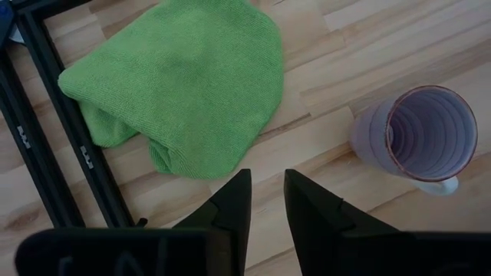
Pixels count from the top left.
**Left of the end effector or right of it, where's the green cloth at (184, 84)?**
Left.

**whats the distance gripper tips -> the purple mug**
24.3 cm.

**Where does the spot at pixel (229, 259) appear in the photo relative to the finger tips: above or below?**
Below.

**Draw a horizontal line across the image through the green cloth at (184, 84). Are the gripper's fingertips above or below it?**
Below.

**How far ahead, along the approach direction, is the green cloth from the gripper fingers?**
19.3 cm.

